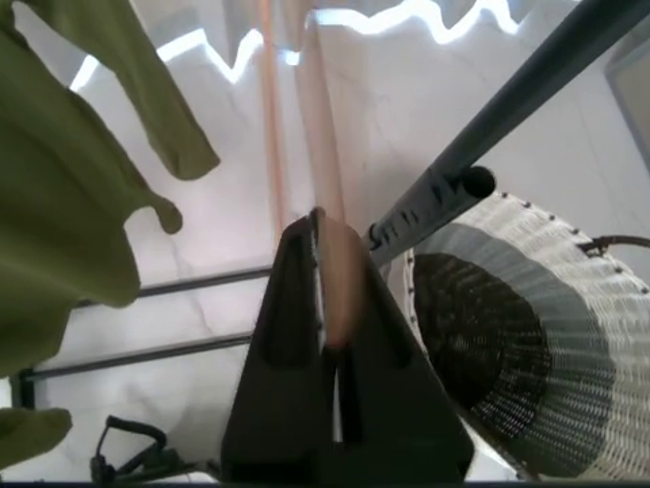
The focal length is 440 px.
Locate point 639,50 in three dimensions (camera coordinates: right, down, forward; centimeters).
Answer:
(81.4, -50.3, 121.2)

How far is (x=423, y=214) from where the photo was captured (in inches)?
14.36

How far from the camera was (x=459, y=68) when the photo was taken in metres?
1.215

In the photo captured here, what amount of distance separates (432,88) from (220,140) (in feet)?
1.896

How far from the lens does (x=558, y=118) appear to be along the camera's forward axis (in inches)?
48.89

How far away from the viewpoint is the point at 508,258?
32.46 inches

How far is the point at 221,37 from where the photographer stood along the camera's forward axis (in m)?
1.070

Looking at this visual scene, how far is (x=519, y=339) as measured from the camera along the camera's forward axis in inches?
36.09

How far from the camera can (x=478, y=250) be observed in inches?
33.65

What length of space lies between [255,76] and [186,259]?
50.8 cm

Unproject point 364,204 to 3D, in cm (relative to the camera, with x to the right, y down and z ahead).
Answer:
(9.4, -9.9, 108.9)

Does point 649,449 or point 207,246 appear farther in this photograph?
point 207,246

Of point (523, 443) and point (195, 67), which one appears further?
point (195, 67)

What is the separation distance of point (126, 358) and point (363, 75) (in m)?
0.920

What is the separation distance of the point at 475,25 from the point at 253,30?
0.619 metres

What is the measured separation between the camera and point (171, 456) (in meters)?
0.909

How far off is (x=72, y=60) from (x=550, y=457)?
4.335 feet

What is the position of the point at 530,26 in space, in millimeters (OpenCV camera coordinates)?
(568, -607, 1270)

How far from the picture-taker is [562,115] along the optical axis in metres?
1.245

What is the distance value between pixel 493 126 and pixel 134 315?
91.5 cm
